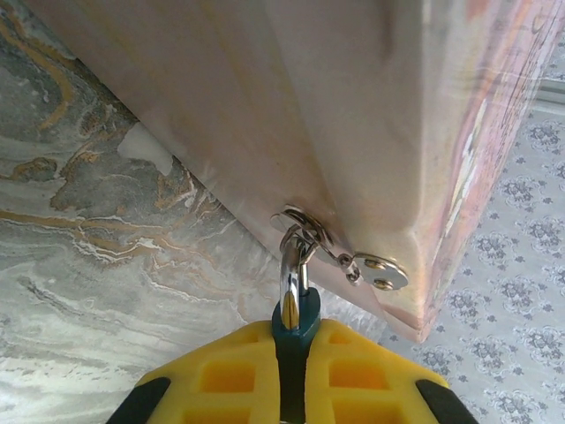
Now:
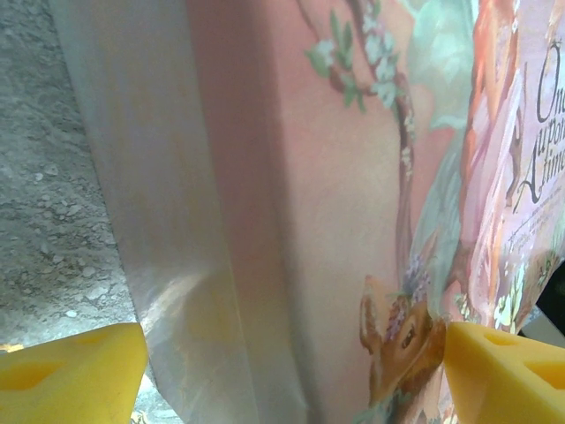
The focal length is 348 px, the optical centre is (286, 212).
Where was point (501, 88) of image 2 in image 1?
out of view
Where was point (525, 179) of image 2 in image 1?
out of view
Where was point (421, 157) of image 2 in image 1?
out of view
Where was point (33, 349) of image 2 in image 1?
moved
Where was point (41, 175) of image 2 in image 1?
out of view
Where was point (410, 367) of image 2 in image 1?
moved
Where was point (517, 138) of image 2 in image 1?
out of view
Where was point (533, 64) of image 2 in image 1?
out of view
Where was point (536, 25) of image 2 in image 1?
out of view
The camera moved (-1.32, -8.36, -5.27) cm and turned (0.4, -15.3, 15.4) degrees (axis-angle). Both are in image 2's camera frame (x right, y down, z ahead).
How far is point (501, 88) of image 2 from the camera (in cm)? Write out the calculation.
In image 1: out of view, so can't triangulate
Depth by eye: about 8.7 cm
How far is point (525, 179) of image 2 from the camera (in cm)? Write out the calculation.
In image 1: out of view, so can't triangulate
Depth by eye: about 11.6 cm
